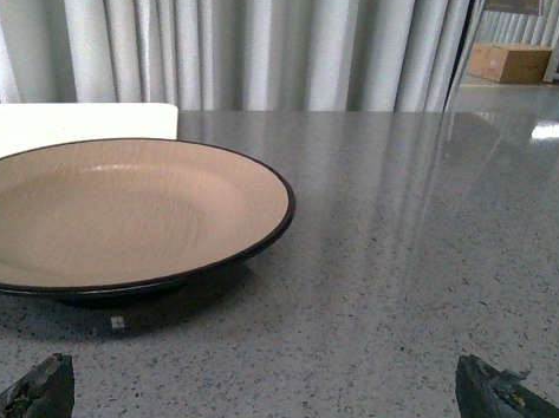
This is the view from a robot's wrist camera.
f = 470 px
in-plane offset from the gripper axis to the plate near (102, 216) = Left 8.8 cm / down 6.6 cm.
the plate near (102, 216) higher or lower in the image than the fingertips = Higher.
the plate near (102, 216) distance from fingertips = 24.8 cm.
